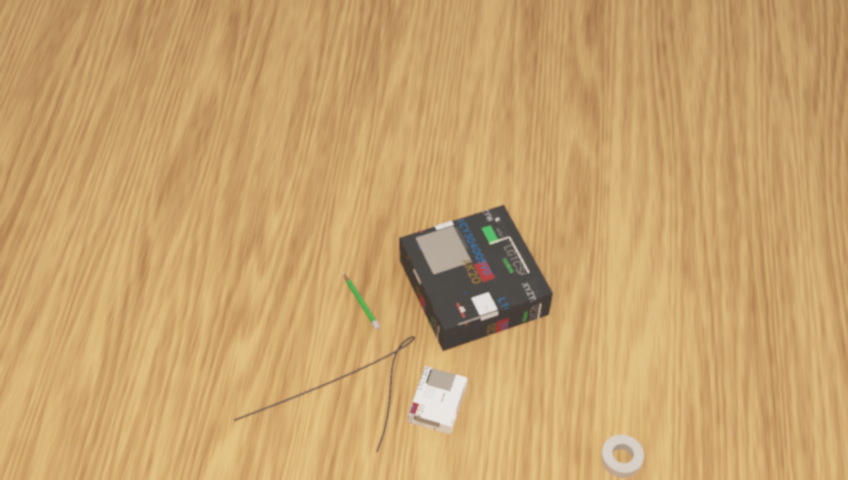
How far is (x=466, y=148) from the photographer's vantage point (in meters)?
2.15

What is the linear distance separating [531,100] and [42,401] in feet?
3.29

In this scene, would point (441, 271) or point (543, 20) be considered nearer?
point (441, 271)

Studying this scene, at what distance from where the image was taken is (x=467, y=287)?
1.89 meters

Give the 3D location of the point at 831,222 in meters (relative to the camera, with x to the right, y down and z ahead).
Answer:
(0.696, -0.030, 2.060)

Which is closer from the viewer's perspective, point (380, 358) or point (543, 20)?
point (380, 358)

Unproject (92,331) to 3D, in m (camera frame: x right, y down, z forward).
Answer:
(-0.526, 0.145, 1.914)

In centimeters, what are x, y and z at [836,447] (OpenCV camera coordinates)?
(62.0, 31.2, 181.1)

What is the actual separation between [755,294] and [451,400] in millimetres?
545

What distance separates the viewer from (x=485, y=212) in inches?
77.93

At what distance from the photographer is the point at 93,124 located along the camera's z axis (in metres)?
2.17

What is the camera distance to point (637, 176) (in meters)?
2.11

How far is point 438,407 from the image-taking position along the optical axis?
181.2cm

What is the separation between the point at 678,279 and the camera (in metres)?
1.99

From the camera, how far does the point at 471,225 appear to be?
6.442 feet

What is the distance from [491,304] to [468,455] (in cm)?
23.7

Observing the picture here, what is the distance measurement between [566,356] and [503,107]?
1.741ft

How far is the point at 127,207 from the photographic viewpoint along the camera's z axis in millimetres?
2059

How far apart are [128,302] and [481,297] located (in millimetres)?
571

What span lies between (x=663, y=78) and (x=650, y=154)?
191 millimetres

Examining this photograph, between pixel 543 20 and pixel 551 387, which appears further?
pixel 543 20
